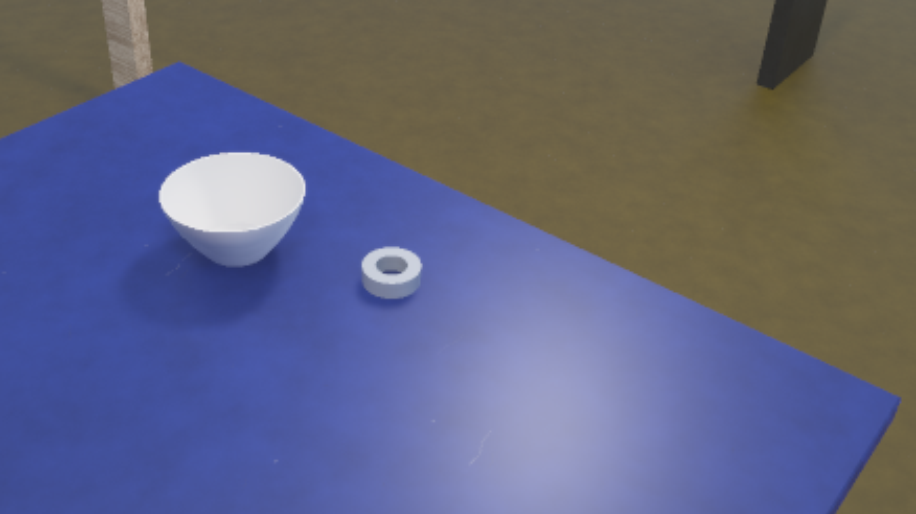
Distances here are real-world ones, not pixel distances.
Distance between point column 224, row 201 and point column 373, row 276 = 0.199 meters
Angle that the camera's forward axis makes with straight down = 53°
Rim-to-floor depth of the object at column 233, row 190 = 0.066 meters
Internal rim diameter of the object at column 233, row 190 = 0.141 meters
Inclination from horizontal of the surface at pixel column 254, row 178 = 64°
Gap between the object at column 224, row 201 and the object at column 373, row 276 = 0.080 meters
